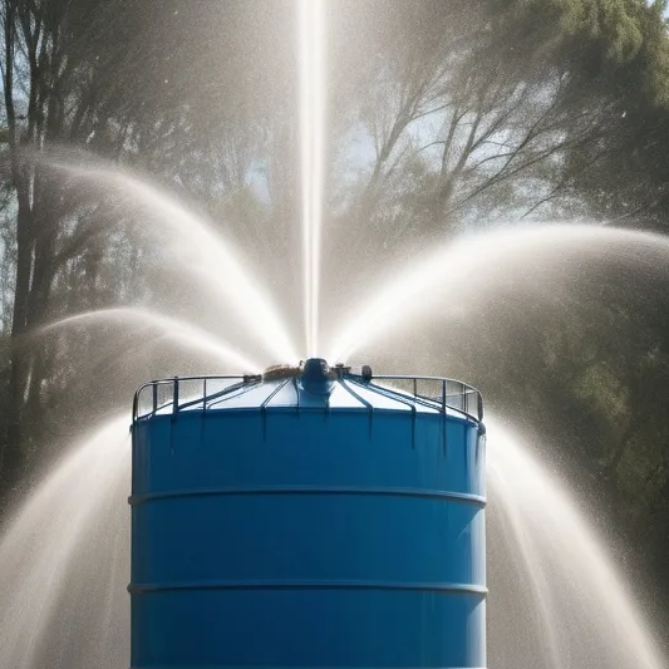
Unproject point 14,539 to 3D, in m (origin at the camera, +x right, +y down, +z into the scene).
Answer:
(-6.14, 3.92, 35.74)

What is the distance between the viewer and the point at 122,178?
35746mm

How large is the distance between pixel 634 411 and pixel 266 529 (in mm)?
23821

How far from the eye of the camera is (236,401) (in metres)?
18.7

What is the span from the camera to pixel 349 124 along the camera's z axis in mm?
37853

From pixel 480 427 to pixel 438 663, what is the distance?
2617mm

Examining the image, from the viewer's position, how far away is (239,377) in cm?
1948

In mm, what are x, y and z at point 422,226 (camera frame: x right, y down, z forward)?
(1761, -2164, 37255)

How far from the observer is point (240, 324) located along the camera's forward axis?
3725 cm

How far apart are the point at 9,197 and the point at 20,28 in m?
3.30

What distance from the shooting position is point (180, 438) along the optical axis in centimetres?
1850

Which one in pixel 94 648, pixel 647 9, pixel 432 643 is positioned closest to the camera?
pixel 432 643

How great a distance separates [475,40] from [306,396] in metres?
21.0

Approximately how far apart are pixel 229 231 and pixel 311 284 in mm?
17239

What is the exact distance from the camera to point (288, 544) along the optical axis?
17.7m

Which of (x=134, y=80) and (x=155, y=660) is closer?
(x=155, y=660)

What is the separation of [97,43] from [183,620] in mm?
19823

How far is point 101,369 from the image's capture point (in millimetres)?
35044

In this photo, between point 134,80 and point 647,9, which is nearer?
point 134,80

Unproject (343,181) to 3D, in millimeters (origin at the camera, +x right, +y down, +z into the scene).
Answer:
(180, -3132, 37993)

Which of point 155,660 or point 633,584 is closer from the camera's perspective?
point 155,660

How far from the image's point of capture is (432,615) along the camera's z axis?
59.5 feet

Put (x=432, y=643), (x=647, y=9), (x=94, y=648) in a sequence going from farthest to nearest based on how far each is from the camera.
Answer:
1. (x=647, y=9)
2. (x=94, y=648)
3. (x=432, y=643)
